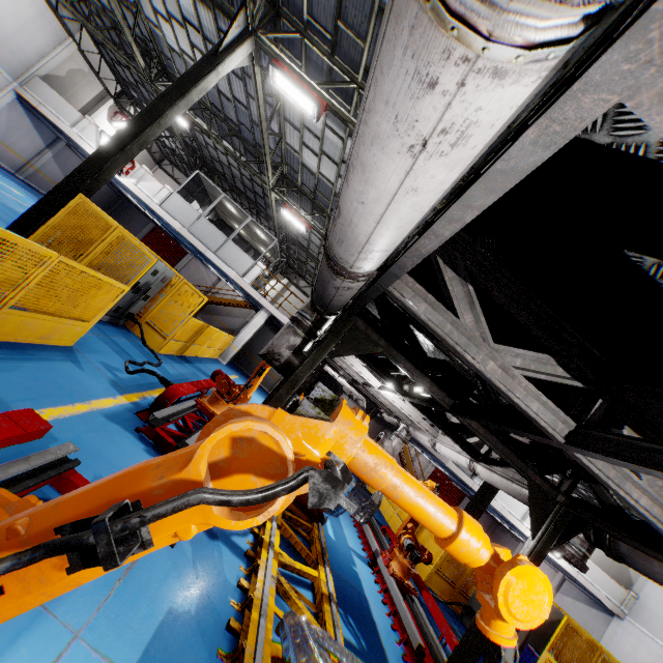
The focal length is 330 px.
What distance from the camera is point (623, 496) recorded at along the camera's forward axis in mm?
2693

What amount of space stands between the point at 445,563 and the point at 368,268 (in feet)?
38.9

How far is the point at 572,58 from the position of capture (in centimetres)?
545

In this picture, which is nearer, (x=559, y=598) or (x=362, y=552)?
(x=362, y=552)

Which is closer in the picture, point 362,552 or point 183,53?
point 362,552

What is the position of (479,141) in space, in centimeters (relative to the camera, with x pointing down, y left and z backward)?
(-60, -46, -104)

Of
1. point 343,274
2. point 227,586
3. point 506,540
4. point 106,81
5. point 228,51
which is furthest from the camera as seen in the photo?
point 506,540

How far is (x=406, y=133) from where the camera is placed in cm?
104

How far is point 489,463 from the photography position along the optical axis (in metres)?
6.40

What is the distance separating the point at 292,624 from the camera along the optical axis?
95.0 inches

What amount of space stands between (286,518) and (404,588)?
10.7ft

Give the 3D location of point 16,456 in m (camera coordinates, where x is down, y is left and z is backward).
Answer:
(1.23, 3.12, -3.28)

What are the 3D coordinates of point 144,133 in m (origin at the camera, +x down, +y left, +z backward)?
(-4.68, 4.42, -7.83)

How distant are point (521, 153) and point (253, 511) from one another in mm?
1413

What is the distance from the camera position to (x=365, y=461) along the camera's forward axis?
1379mm

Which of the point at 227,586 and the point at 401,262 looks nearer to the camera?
the point at 401,262

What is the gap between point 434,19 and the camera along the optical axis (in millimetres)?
737

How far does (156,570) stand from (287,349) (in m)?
2.78

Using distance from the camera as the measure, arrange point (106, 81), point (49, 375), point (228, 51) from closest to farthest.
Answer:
point (49, 375) < point (228, 51) < point (106, 81)

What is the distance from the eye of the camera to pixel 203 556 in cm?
404

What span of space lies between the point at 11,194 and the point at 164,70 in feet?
29.4

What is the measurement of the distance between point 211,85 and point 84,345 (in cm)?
705

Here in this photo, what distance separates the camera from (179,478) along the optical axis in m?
1.00
